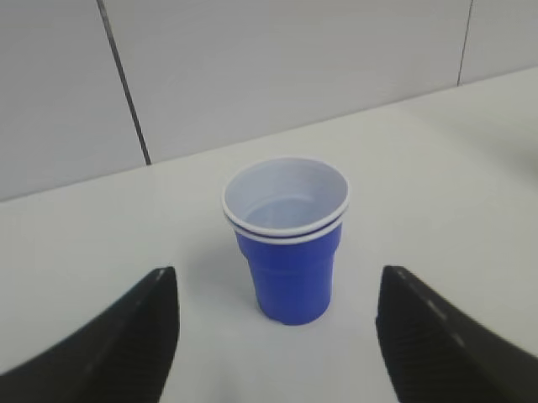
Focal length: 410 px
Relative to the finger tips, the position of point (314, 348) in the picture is lower.
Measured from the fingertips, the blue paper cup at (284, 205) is 151 millimetres away.
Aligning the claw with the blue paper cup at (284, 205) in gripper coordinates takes 7 millimetres right and 35 millimetres down.
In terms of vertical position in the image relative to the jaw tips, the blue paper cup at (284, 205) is further up.
